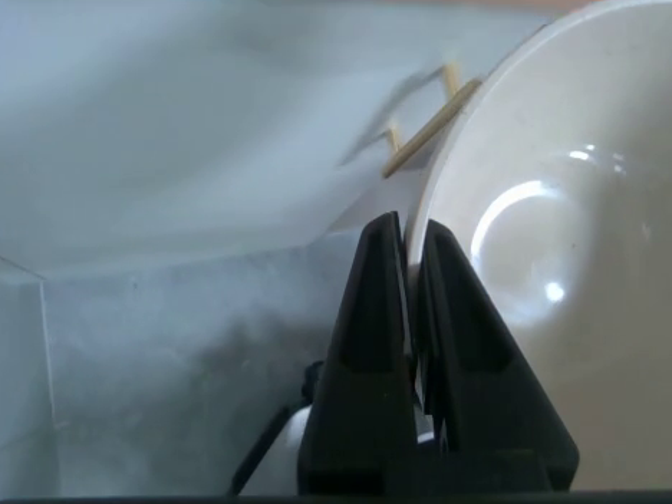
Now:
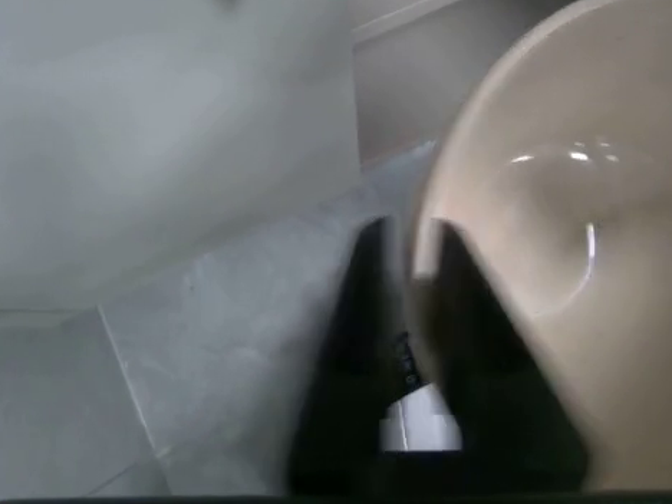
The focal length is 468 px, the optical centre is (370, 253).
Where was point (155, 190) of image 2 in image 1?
[215, 228]
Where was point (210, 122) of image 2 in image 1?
[281, 207]
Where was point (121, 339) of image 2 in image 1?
[54, 314]
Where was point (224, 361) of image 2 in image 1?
[146, 355]
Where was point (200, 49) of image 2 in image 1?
[316, 185]
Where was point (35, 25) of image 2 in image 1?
[277, 172]
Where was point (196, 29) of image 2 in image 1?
[324, 180]
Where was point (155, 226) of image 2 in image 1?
[184, 244]
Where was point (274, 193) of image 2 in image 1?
[260, 242]
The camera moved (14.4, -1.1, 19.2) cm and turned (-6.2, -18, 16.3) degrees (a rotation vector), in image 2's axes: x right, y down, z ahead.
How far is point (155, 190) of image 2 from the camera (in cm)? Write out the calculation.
In image 1: (215, 228)
Lens distortion: small
Without the rotation = (215, 228) rotated by (6.2, 18, -16.3) degrees = (357, 202)
Parallax in x = 357 − 155 = 202 px
Pixels from centre = 357 − 370 = -13 px
Depth = (focal length × move right − pixels from centre × move ahead) ÷ parallax = (468 × 14.4 − (-13) × 19.2) ÷ 202 = (6739.2 − (-249.6)) ÷ 202 = 6988.8 ÷ 202 = 34.6 cm
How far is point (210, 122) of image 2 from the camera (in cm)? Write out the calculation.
In image 1: (281, 207)
Lens distortion: small
Without the rotation = (281, 207) rotated by (6.2, 18, -16.3) degrees = (411, 163)
Parallax in x = 411 − 210 = 201 px
Pixels from centre = 411 − 370 = 41 px
Depth = (focal length × move right − pixels from centre × move ahead) ÷ parallax = (468 × 14.4 − 41 × 19.2) ÷ 201 = (6739.2 − 787.2) ÷ 201 = 5952 ÷ 201 = 29.6 cm
